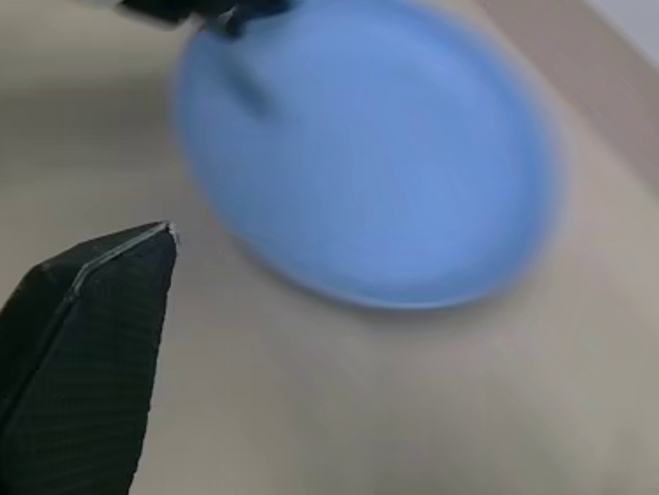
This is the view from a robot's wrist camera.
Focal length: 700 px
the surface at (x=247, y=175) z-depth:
0.329m
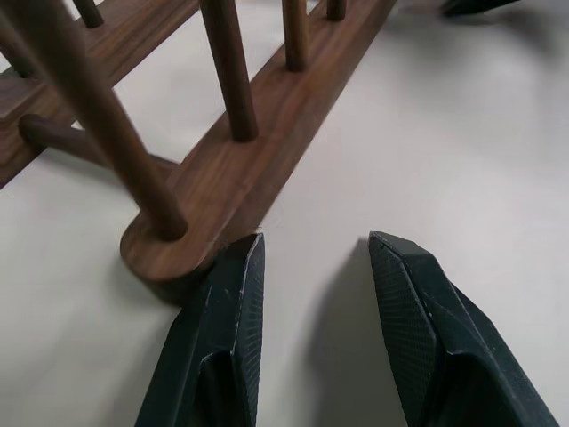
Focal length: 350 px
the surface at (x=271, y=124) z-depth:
0.114m
